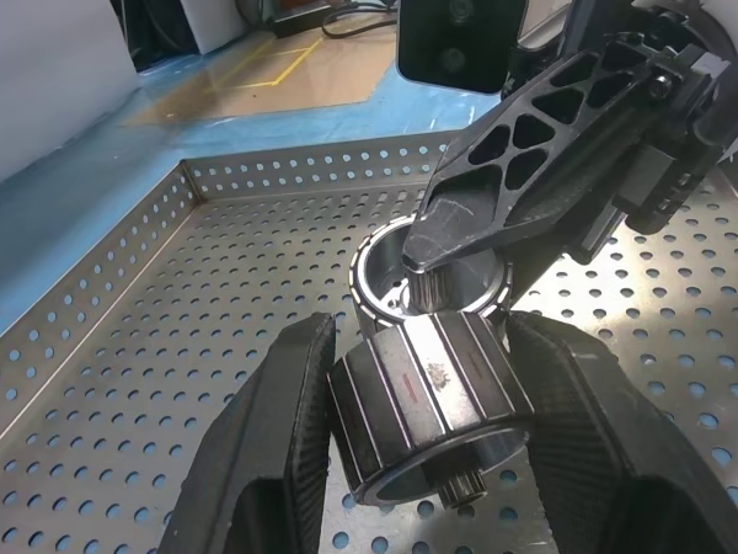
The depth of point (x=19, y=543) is 200 millimetres.
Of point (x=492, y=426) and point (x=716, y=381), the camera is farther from point (x=716, y=381).
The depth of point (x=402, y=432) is 78 millimetres.
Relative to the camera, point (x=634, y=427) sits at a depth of 64 millimetres.
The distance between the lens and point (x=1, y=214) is 494 millimetres.
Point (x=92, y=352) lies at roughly 290 millimetres from the camera.
